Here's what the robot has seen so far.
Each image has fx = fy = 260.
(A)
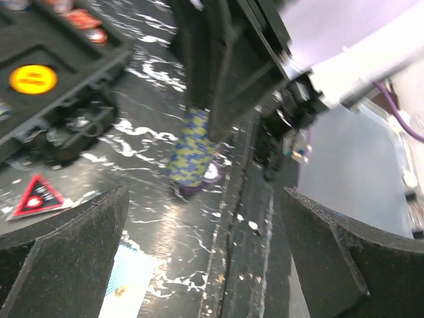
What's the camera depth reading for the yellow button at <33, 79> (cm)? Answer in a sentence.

It's roughly 35 cm from the lens.

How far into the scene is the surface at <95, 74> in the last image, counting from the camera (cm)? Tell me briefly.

Looks like 38 cm.

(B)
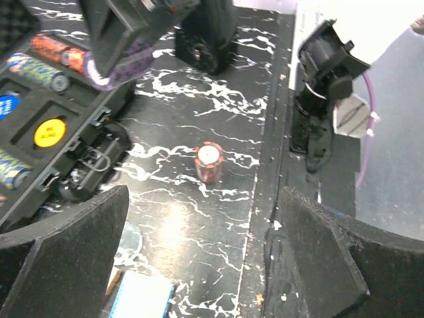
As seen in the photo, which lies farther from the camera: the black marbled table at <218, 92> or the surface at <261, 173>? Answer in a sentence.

The black marbled table at <218, 92>, it's more distant.

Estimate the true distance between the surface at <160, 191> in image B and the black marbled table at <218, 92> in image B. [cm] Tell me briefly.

approx 21 cm

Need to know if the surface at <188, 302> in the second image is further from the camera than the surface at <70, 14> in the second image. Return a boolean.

false

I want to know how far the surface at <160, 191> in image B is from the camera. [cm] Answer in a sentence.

The surface at <160, 191> in image B sits about 41 cm away.

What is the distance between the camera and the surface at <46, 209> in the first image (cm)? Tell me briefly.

Close to 33 cm.

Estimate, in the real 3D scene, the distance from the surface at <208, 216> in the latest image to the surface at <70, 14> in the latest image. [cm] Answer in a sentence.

I'd say 55 cm.

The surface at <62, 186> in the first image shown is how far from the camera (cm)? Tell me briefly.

About 35 cm from the camera.

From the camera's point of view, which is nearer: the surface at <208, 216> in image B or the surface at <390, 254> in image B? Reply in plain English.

The surface at <390, 254> in image B, by the look of it.

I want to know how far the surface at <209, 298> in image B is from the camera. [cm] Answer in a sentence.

I'd estimate 34 cm.

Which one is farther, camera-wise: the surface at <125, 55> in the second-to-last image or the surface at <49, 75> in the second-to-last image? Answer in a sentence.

The surface at <125, 55> in the second-to-last image lies farther out.

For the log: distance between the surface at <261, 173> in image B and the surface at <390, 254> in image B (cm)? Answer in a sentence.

I get 36 cm.

